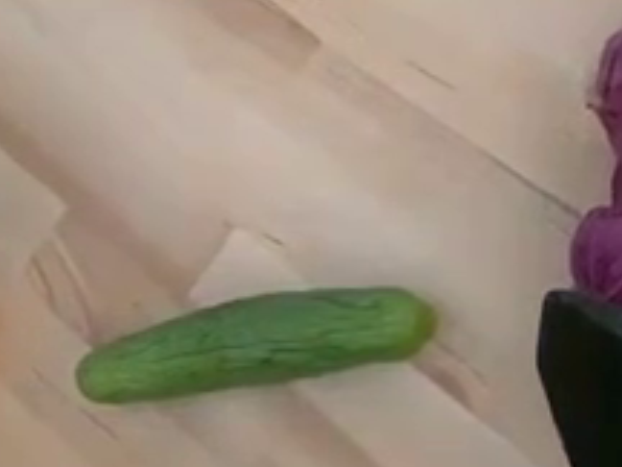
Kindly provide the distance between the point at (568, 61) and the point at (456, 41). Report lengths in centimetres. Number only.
4.8

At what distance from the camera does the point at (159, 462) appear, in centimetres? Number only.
44.0

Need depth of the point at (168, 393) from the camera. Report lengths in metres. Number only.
0.420

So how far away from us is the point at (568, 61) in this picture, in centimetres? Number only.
40.9

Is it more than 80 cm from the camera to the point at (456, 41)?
No

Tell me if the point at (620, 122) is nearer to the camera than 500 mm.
Yes

